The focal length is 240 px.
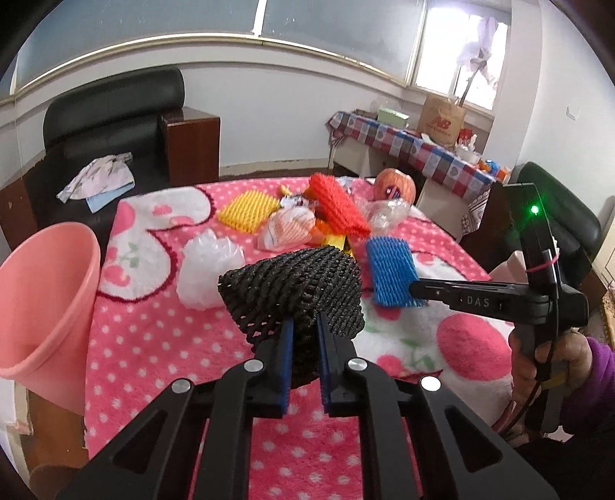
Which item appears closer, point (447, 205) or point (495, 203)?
point (495, 203)

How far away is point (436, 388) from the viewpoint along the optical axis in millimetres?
60

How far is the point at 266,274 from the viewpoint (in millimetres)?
127

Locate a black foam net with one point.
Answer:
(296, 287)

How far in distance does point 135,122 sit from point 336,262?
123.9 centimetres

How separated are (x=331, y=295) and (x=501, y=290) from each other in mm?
126

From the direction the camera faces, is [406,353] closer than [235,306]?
No

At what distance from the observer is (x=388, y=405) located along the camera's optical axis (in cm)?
5.5

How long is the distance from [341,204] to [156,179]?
2.361ft

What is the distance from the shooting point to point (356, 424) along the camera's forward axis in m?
0.138

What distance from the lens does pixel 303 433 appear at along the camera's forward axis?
0.130m

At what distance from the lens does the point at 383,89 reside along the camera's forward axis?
5.418ft

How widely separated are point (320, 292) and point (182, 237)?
21.2cm

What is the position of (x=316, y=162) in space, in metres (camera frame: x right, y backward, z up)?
(0.092, -1.904, 0.846)

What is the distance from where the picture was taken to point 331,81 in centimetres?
143.0

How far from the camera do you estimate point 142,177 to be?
26.03 inches

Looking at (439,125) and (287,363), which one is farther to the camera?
(439,125)

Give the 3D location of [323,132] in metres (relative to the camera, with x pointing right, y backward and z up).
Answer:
(0.148, -1.740, 1.055)

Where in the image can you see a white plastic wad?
(209,269)

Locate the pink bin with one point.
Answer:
(46, 308)
